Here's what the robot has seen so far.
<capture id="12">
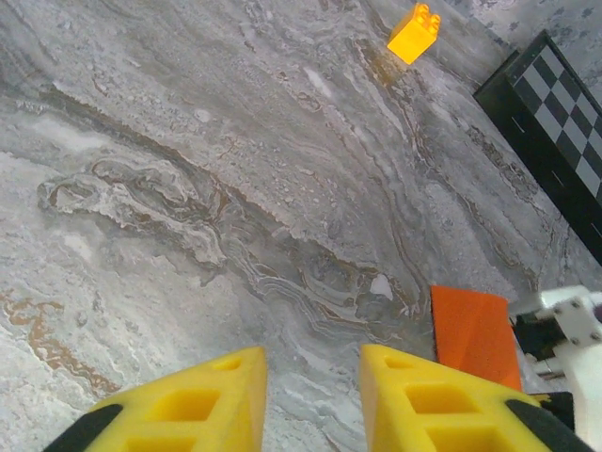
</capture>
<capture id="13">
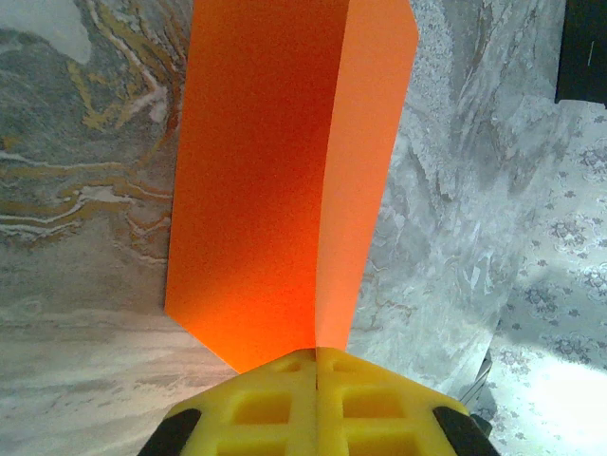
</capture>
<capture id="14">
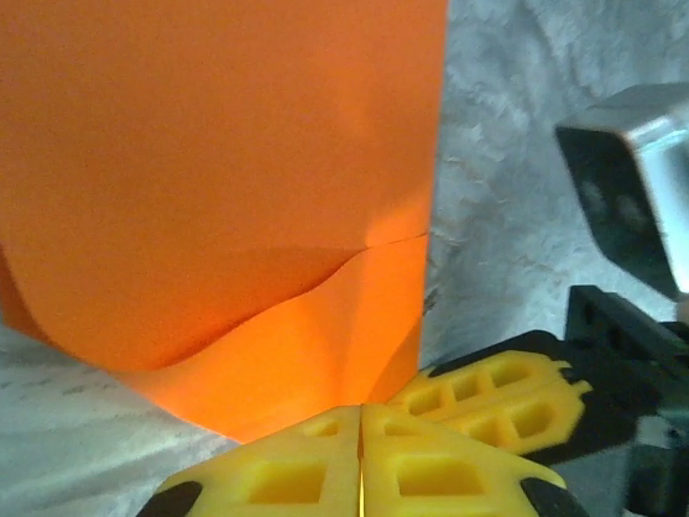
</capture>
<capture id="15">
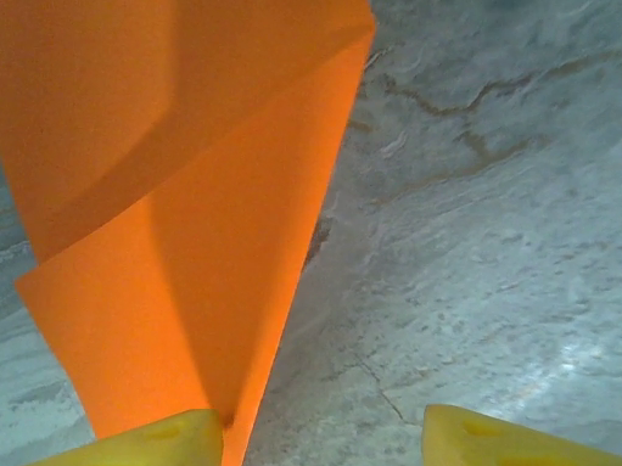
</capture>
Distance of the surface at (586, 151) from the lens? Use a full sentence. The depth of the surface at (586, 151) is 12.2cm.
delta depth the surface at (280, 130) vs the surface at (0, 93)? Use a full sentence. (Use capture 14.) From the viewpoint, the surface at (280, 130) is farther than the surface at (0, 93) by approximately 3.1cm.
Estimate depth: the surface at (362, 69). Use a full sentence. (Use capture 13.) The depth of the surface at (362, 69) is 9.8cm.
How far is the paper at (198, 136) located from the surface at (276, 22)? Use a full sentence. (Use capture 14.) The paper at (198, 136) and the surface at (276, 22) are 2.6cm apart.
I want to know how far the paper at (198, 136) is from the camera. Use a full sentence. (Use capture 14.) The range from the camera to the paper at (198, 136) is 8.3cm.
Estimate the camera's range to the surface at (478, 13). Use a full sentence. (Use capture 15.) The camera is separated from the surface at (478, 13) by 12.4cm.
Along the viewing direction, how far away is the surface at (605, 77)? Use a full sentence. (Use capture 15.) Judging by eye, the surface at (605, 77) is 12.3cm from the camera.
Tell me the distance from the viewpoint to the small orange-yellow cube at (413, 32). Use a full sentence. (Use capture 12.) Measured from the camera, the small orange-yellow cube at (413, 32) is 36.1cm away.
